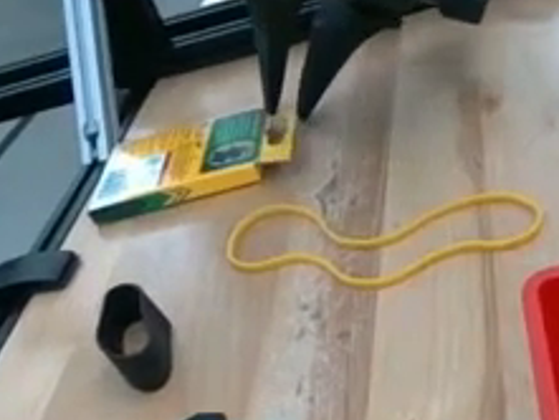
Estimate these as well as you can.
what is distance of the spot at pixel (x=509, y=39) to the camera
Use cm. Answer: 48.4 centimetres
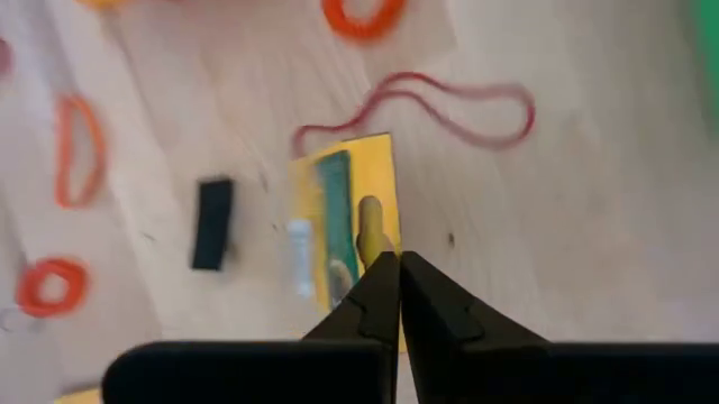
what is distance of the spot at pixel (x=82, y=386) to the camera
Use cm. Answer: 27.1 centimetres
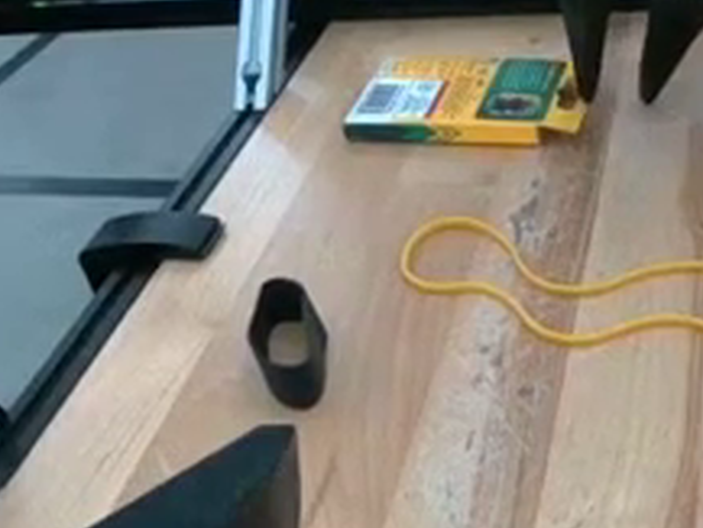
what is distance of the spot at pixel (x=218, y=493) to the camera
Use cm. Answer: 8.8 centimetres
